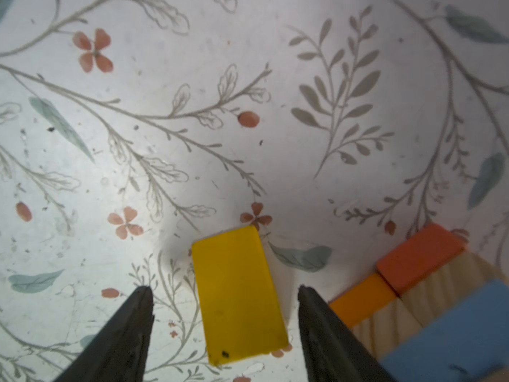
When the light blue block at (482,335) is pulled away from the lighter orange block at (362,299), which side of the light blue block at (482,335) goes last, left or right?
left

If a lamp at the camera lit two equally pale objects, which would get more light, the light blue block at (482,335) or the lighter orange block at (362,299)?
the light blue block

Going straight to the light blue block at (482,335) from the lighter orange block at (362,299), does the wrist move toward the image's left or right side?
right

Switching sharp focus from the light blue block at (482,335) to the lighter orange block at (362,299), should the focus distance move farther or nearer?
farther

